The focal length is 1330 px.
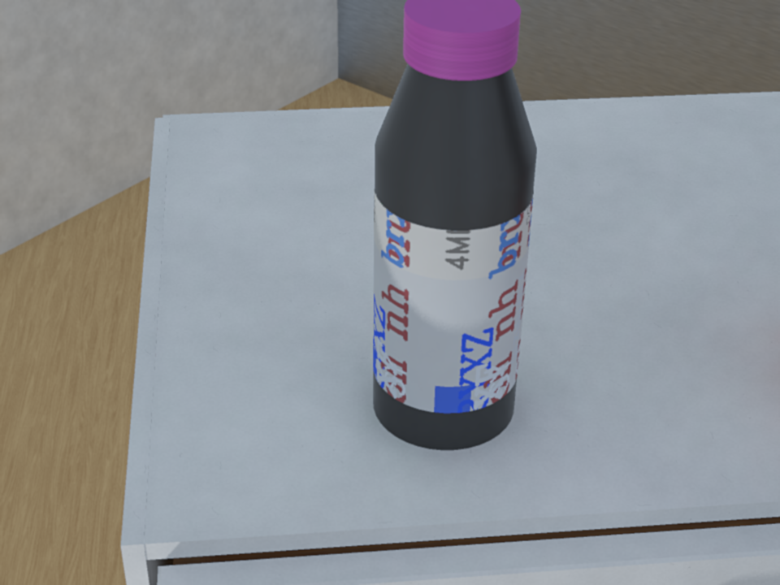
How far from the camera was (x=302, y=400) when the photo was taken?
418 millimetres

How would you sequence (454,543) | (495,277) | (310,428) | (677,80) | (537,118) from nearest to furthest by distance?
(495,277), (310,428), (454,543), (537,118), (677,80)

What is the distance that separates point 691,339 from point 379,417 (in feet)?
0.373

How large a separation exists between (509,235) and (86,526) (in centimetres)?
229.6

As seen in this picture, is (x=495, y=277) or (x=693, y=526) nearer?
(x=495, y=277)

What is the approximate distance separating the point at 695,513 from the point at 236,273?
0.184 m

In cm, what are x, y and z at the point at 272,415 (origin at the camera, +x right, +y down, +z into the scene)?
(-3.7, 3.8, 41.2)

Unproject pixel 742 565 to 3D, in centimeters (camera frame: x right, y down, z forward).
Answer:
(10.1, 7.9, 38.1)

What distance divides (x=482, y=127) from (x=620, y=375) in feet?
0.404

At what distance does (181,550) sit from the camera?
37.1cm

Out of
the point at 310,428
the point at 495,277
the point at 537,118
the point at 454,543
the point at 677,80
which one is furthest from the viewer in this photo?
the point at 677,80

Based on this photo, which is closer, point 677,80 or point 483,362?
point 483,362

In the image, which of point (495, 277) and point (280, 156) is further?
point (280, 156)

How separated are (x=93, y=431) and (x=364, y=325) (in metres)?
2.392

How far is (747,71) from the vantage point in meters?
3.166

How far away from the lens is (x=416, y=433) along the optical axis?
0.399 meters

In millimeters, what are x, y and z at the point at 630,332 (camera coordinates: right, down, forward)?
(82, 14, 449)

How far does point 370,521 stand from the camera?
14.80 inches

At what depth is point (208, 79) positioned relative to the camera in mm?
3620

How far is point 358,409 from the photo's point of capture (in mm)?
415

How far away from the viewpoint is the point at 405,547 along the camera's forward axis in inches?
20.90

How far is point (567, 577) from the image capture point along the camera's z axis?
37.6 cm

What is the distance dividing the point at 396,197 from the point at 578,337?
0.117m
